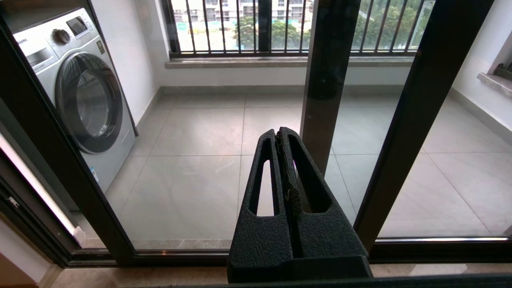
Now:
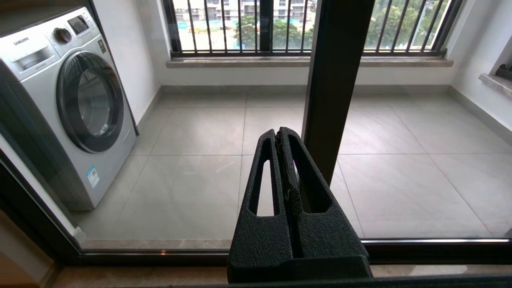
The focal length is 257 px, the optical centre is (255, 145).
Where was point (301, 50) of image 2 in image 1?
[300, 50]
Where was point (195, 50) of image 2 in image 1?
[194, 51]
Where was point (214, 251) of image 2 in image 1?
[214, 251]
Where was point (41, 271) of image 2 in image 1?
[40, 272]
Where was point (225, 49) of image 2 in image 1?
[224, 50]
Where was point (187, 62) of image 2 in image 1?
[186, 63]
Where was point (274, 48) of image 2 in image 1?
[273, 48]
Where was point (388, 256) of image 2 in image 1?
[387, 255]
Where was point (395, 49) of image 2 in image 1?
[394, 49]
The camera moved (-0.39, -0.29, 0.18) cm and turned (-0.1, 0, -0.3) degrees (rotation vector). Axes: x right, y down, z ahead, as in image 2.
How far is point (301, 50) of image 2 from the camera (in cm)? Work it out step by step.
In image 1: (300, 50)
Lens distortion: small
With the camera's turn undone = (300, 50) rotated by (0.1, 0, 0.3) degrees = (301, 50)
Shift in x = 301 − 301 = 0 px, too small to triangulate
Depth ≈ 231.3 cm
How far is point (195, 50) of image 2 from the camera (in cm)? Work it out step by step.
In image 1: (194, 51)
Lens distortion: small
With the camera's turn undone = (194, 51) rotated by (0.1, 0, 0.3) degrees = (194, 50)
Shift in x = 194 − 195 = -1 px, too small to triangulate
Depth ≈ 241.8 cm
